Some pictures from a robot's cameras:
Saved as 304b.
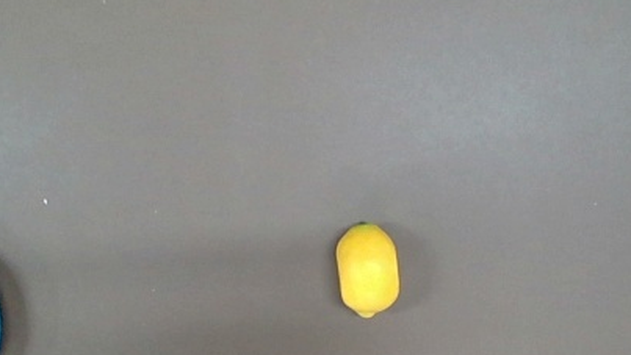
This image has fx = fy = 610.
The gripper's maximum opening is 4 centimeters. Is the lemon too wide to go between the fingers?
yep
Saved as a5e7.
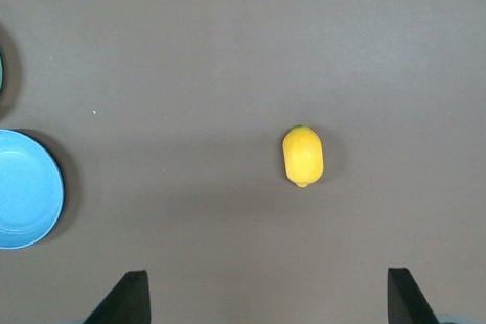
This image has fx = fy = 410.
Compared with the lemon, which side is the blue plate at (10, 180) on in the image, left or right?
left
